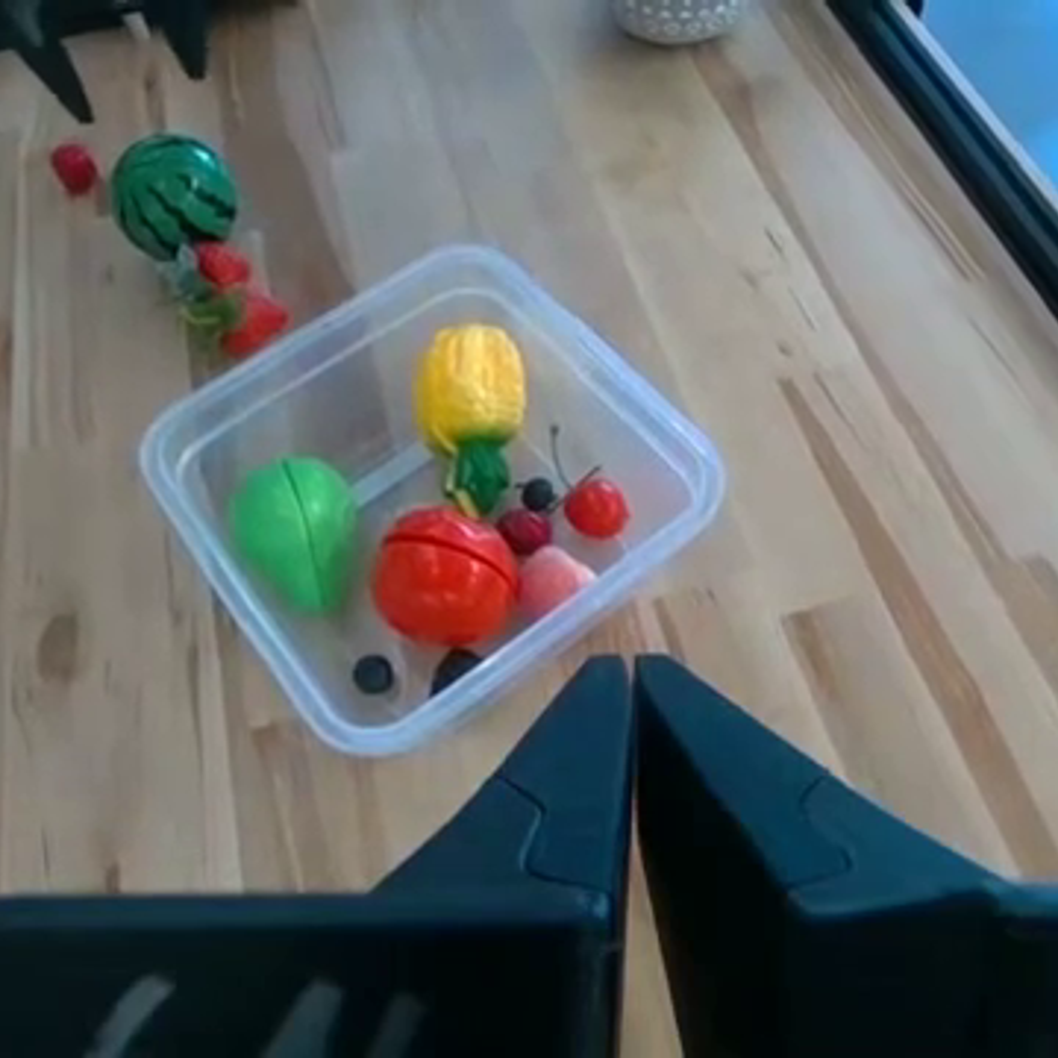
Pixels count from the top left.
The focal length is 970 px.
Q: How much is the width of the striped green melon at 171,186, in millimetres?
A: 57 mm
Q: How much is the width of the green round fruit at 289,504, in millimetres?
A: 48 mm
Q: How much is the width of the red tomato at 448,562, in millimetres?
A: 52 mm
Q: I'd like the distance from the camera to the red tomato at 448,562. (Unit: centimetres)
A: Around 35.1 cm.
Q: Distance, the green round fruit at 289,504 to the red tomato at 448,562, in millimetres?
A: Somewhere around 71 mm.
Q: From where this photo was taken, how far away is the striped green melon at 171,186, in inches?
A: Close to 17.8 in.
